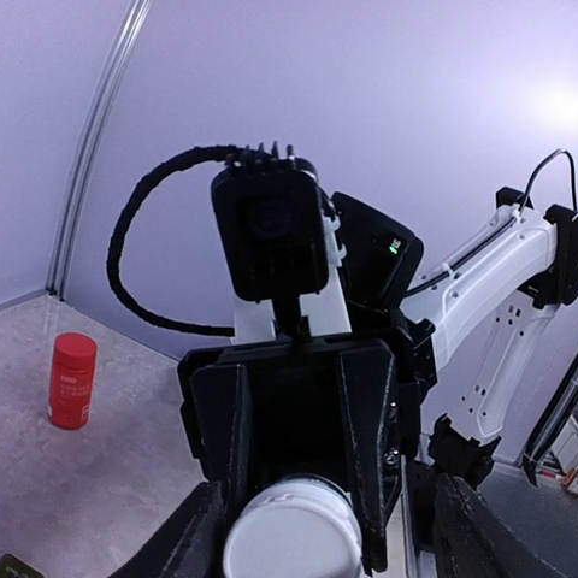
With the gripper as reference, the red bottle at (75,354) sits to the left.
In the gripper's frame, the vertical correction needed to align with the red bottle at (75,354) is 15 centimetres down.
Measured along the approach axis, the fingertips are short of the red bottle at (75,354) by 27 centimetres.
